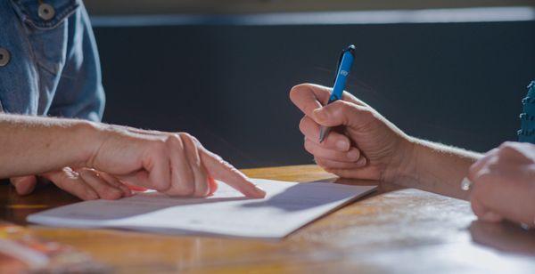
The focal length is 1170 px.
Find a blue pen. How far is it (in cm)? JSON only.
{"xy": [340, 82], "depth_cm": 141.7}
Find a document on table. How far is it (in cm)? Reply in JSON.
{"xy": [209, 211], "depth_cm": 115.5}
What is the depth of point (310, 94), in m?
1.46
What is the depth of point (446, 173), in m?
1.46
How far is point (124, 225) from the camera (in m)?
1.10
